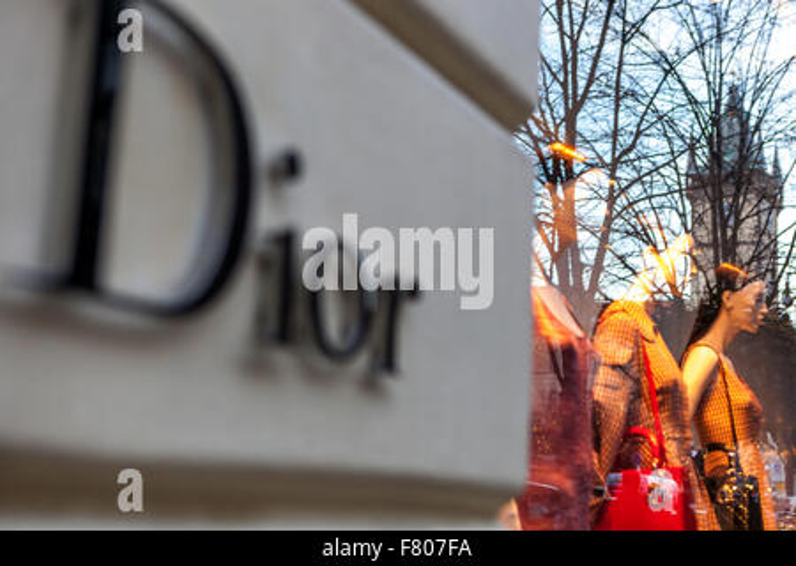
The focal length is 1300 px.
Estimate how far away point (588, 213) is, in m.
4.956
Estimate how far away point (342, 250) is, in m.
2.213
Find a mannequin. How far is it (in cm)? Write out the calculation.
Position in the image: (634, 393)
Edges: (648, 252), (694, 527)
Span in pixels = sqrt((694 - 648)^2 + (527 - 252)^2) = 279 px
Physical span: about 84.0 cm
Distance from the camera = focal length * physical span / span in pixels = 1300 * 84.0 / 279 = 391.4 cm
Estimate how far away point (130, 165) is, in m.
2.004
